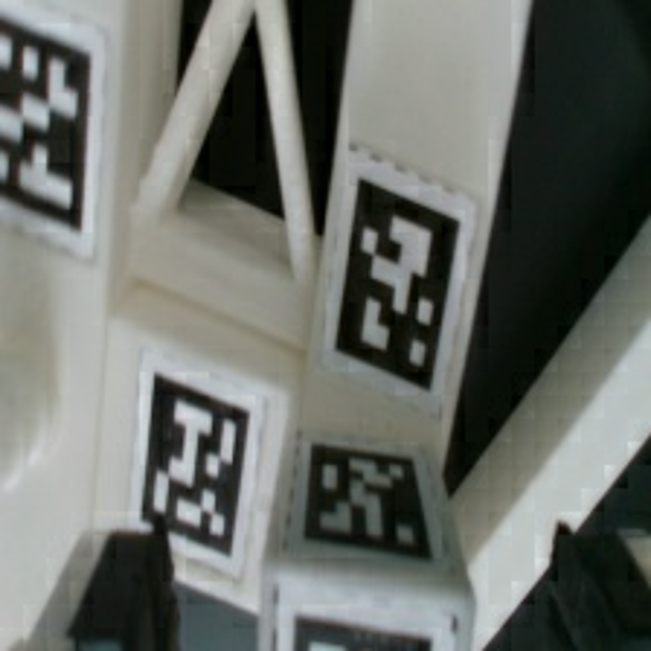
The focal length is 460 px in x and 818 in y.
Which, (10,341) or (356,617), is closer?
(356,617)

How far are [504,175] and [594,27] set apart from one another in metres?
0.043

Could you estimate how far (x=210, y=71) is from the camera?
0.309 feet

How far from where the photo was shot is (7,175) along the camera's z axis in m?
0.086

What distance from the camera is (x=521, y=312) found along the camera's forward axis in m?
0.189

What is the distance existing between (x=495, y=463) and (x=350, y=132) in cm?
13.4

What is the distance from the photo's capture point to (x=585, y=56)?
0.173 meters

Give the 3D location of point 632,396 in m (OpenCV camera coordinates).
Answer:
(0.106, 0.015, 0.162)

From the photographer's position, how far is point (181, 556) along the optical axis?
3.92 inches

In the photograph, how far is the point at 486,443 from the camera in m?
0.199

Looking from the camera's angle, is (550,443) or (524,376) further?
(524,376)

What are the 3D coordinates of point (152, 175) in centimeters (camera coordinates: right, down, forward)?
(-3.7, -1.7, 9.7)

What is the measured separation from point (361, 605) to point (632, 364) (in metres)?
0.140

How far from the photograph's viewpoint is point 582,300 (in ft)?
0.614

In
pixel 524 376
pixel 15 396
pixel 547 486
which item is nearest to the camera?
pixel 15 396

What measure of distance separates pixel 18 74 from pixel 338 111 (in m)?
0.114

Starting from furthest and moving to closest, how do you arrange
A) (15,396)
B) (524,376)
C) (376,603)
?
(524,376), (15,396), (376,603)

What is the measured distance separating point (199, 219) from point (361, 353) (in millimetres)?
41

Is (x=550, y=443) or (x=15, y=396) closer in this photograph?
(x=15, y=396)

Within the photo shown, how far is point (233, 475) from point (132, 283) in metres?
0.032

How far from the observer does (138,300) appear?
3.79 inches

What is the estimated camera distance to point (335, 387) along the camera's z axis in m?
0.093

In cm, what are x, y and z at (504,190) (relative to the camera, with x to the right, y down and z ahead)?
(6.9, -2.9, 18.2)
